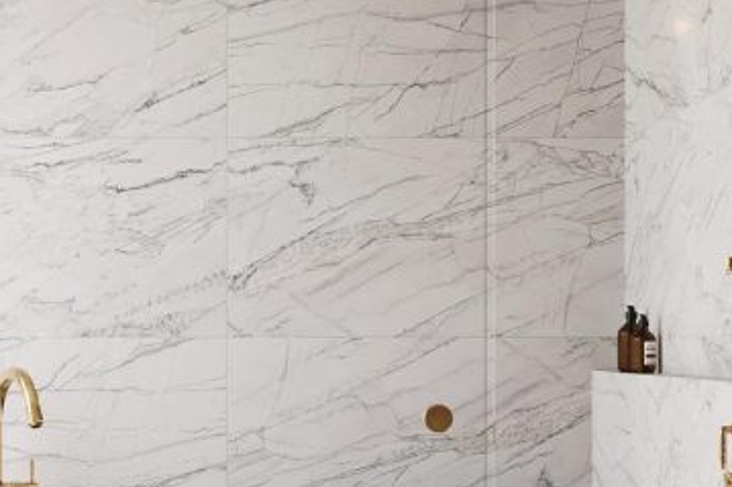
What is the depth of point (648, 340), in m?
3.43
